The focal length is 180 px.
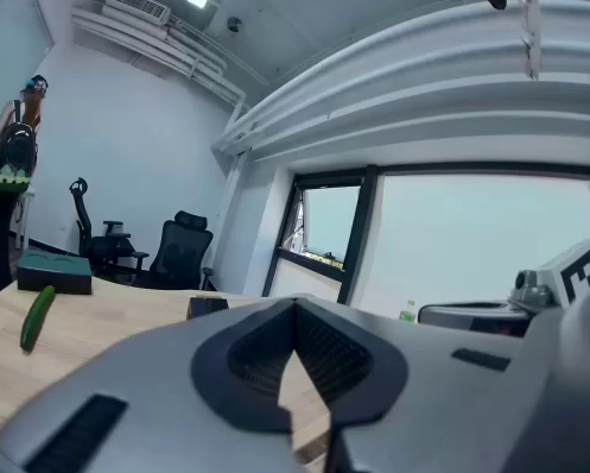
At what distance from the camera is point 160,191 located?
1.85m

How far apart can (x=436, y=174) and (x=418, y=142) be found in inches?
12.72

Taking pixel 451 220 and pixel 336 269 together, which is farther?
pixel 336 269

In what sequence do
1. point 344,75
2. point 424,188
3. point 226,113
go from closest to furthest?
1. point 344,75
2. point 424,188
3. point 226,113

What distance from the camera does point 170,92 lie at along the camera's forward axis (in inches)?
62.19

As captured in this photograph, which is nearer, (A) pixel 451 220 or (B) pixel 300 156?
(A) pixel 451 220

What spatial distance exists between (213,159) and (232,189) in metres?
0.64

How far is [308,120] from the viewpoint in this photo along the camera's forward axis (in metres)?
1.17

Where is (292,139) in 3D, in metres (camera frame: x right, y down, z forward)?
(-0.021, -0.954, 1.608)

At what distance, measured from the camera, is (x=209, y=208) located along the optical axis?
7.613 feet

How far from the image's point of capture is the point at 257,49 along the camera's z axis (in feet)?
4.94

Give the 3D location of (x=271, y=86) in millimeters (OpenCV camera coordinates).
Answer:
(-332, -2105, 1991)

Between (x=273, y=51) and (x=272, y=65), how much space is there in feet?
0.77

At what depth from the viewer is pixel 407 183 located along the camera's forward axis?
111.4 cm

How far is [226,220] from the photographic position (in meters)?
2.24

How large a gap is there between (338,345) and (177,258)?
1.80 m

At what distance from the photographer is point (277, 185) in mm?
1767

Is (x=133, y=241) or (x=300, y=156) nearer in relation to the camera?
(x=300, y=156)

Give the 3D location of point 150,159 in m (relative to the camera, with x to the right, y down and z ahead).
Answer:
(-1.754, -0.874, 1.672)

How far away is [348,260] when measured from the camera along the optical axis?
1.26 meters

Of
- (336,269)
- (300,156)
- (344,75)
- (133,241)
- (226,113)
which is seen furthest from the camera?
(226,113)

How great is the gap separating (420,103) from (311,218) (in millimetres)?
1431

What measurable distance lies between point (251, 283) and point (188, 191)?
57.04 inches
